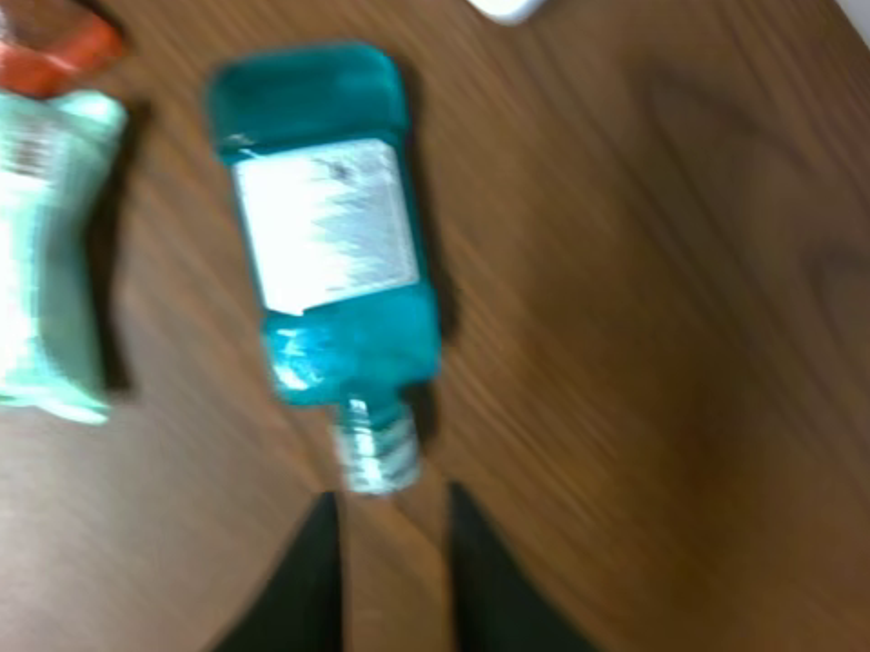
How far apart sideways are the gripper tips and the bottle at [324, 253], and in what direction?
2.1 cm to the left
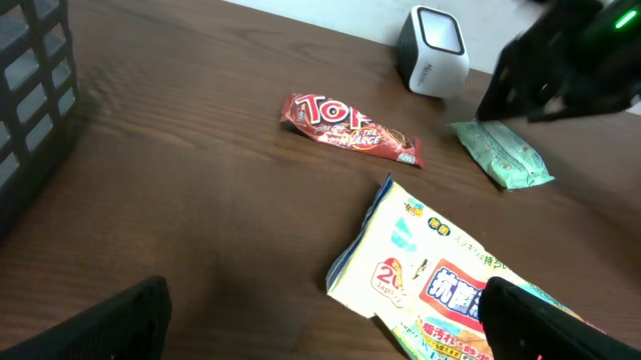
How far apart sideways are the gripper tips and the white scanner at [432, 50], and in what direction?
15.1 cm to the right
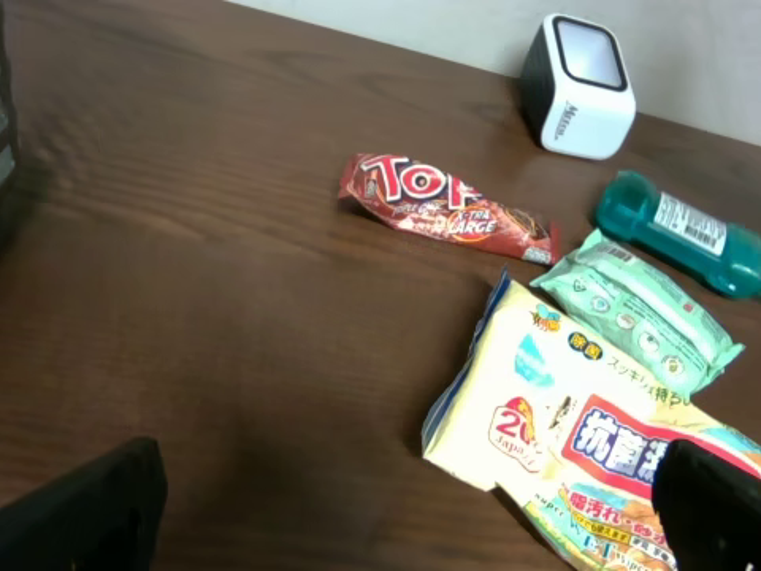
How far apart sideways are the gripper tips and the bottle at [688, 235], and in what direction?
21.9 cm to the right
